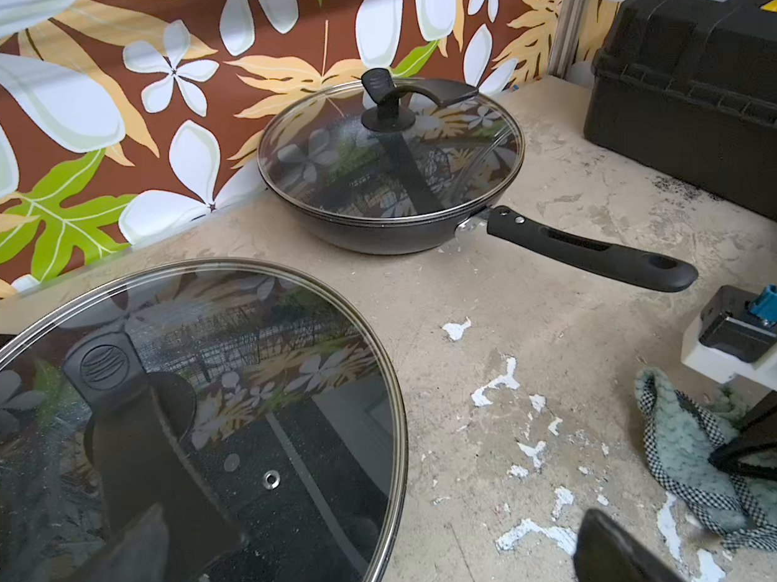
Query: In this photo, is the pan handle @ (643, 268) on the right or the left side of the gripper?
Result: right
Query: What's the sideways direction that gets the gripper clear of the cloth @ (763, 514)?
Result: left
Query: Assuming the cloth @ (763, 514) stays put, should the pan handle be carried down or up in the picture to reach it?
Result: down
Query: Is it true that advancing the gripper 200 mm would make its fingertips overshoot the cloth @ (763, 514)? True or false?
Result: true
